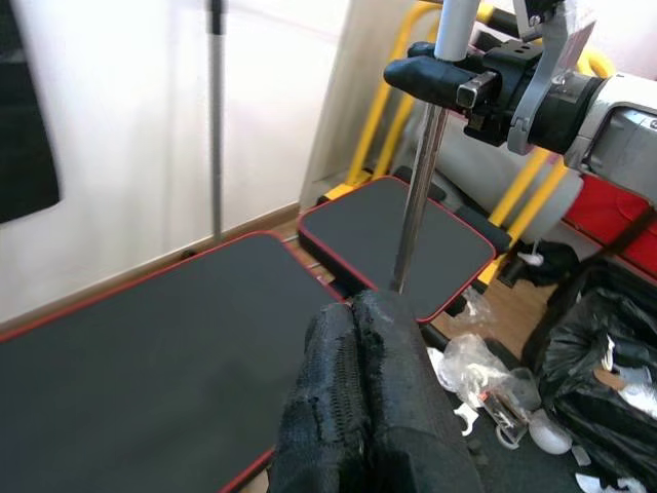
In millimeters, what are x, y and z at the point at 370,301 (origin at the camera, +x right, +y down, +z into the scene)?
(7, 11, 86)

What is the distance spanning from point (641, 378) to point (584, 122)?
1.107 m

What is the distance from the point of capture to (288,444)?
6.5 centimetres

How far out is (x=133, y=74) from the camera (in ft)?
2.416

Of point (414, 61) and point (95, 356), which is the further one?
point (95, 356)

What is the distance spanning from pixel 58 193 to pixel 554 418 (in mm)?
1146

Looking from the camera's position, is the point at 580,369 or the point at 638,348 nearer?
the point at 580,369

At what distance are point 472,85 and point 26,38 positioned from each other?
0.608 m

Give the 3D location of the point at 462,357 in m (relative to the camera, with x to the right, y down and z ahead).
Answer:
(0.337, 0.292, 1.094)

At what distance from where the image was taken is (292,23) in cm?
90.3

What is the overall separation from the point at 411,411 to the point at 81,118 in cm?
82.6

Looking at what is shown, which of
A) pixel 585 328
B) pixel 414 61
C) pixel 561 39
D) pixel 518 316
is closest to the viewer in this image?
pixel 561 39

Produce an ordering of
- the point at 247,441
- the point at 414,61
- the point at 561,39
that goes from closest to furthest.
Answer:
the point at 561,39 → the point at 414,61 → the point at 247,441

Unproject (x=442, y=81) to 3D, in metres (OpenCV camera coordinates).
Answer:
(0.075, -0.114, 0.285)

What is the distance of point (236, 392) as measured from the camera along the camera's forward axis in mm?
458

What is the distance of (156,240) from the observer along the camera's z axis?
1.008 meters

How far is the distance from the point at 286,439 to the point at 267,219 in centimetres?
124.0

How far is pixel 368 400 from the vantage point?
0.067m

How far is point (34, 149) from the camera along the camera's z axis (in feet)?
2.092

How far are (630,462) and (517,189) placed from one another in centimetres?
72.5

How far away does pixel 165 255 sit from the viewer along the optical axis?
1.054 meters

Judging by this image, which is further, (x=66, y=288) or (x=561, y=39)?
(x=66, y=288)

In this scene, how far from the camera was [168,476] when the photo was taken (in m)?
0.386
